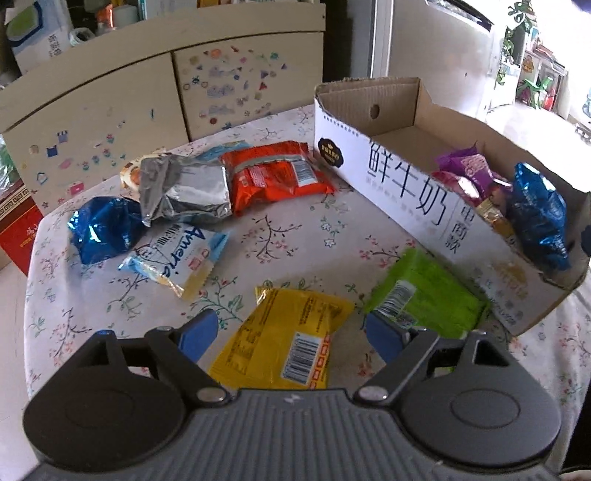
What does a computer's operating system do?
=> It manages the computer's hardware and lets other programs run on it.
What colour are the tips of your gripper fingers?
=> The tips of my gripper fingers are blue.
Distance from camera: which is greater, the point at column 166, row 95 or the open cardboard box at column 405, row 192? Tell me briefly.
=> the point at column 166, row 95
Estimate depth: the light-blue packet at column 178, row 255. Answer in mm. Tell me briefly.
=> Around 201 mm.
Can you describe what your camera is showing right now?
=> I see a table with a floral cloth, several colourful shiny packets lying on it, an open cardboard box holding more packets on the right, and my dark gripper with blue tips in front.
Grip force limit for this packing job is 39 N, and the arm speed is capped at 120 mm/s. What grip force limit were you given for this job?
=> The grip force limit is 39 N.
Let me know the depth of the spot at pixel column 519, row 265. Answer in mm. Tell me briefly.
=> Maybe 136 mm.
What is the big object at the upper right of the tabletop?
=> It is an open cardboard box with some wrapped packets inside.
